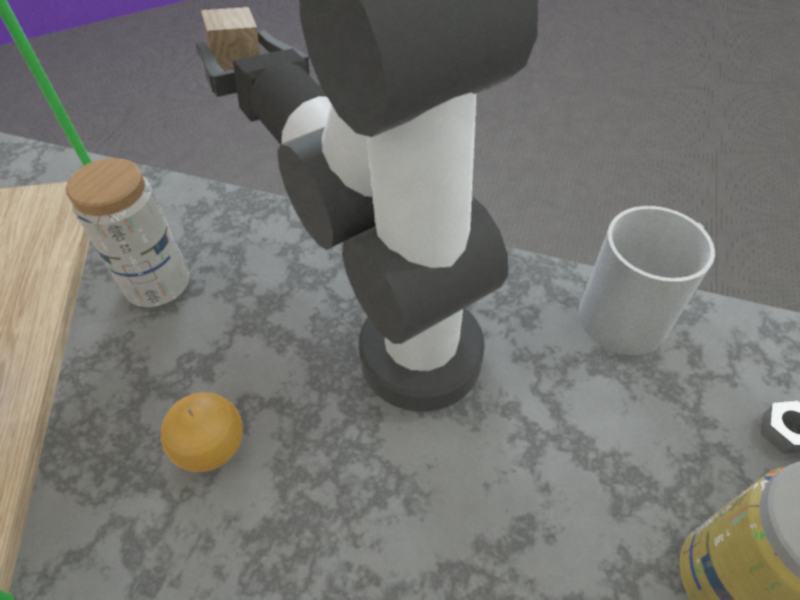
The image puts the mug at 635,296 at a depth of 0.52 m.
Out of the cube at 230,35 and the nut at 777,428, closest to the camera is the nut.
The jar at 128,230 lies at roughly 0.53 m from the camera.
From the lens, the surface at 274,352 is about 0.59 m away.
